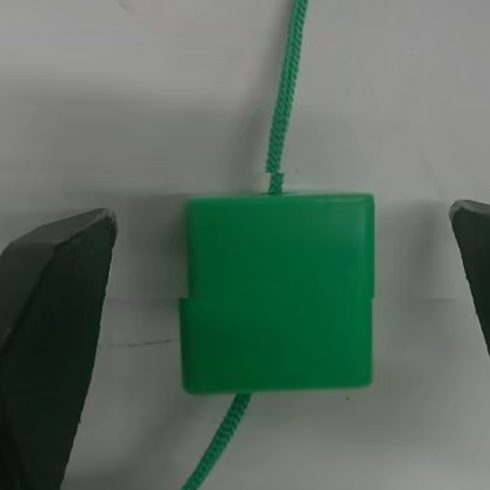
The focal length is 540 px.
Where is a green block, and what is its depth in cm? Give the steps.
Position in the image: (276, 290)
Opposite edges: (275, 196), (279, 391)
Size in the image = √((279 - 275)² + (391 - 196)²) = 195 px
Real size ≈ 3.3 cm
Distance = focal length · real size / size in the image = 540 · 3.3 / 195 = 9.1 cm
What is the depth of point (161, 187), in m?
0.117
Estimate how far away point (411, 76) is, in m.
0.119
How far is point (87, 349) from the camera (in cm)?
8.1
